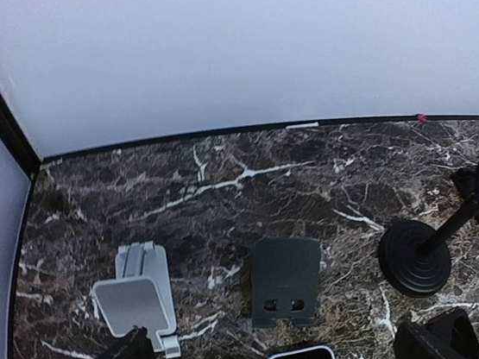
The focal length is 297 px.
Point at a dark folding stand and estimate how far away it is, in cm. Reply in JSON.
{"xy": [285, 279], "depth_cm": 29.0}
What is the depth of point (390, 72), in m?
0.48
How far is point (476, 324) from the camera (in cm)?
30.9
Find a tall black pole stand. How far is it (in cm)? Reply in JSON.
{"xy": [414, 257], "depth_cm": 34.6}
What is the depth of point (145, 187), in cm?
39.9
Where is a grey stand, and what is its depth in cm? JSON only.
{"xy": [134, 296], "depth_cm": 24.3}
